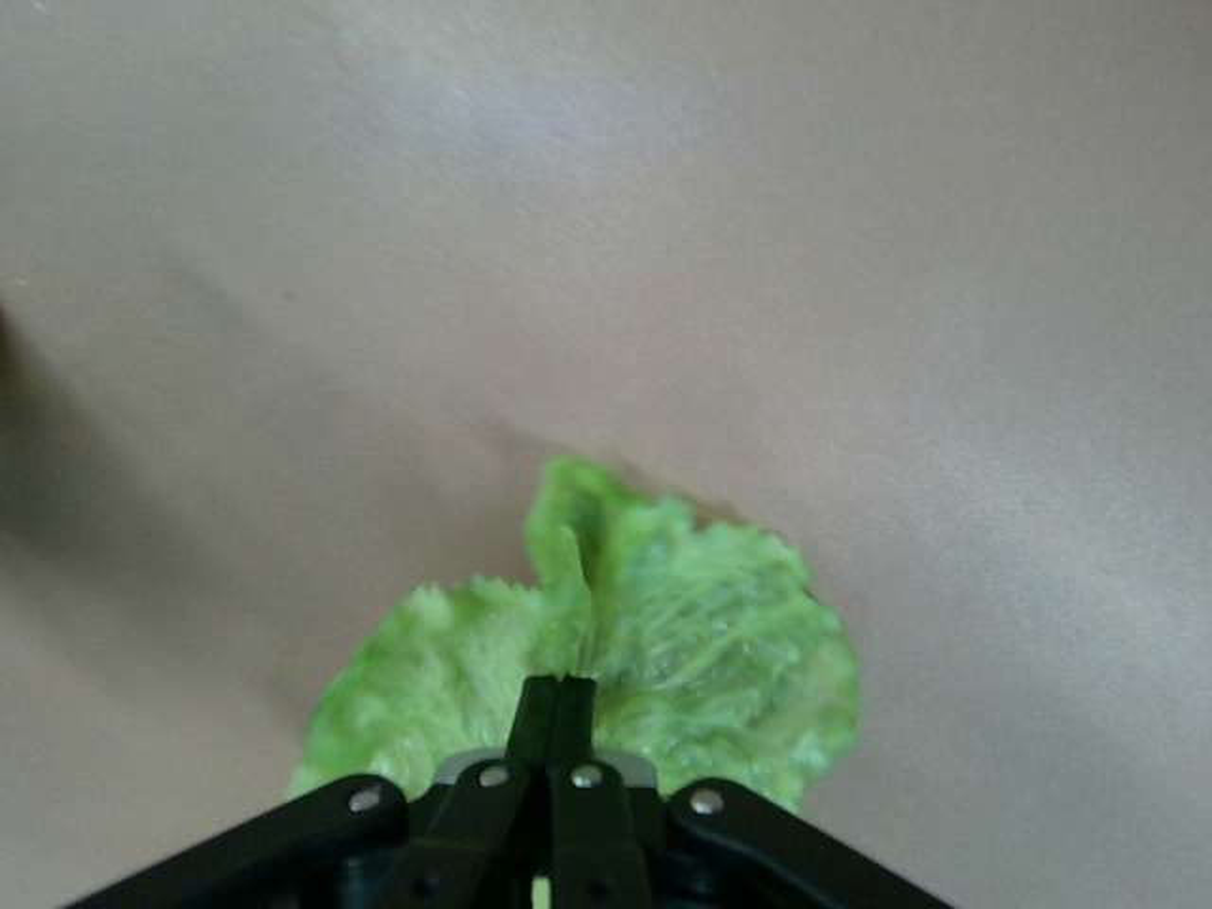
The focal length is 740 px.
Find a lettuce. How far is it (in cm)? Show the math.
Location: (726, 673)
Edge pixels: (384, 624), (844, 638)
Size in the image = sqrt((844 - 384)^2 + (638 - 624)^2) = 460 px
Real size ≈ 10.4 cm
Depth = focal length * real size / size in the image = 740 * 10.4 / 460 = 16.7 cm
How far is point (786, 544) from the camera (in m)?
0.17
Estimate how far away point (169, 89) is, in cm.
16.3
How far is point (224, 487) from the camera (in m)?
0.18
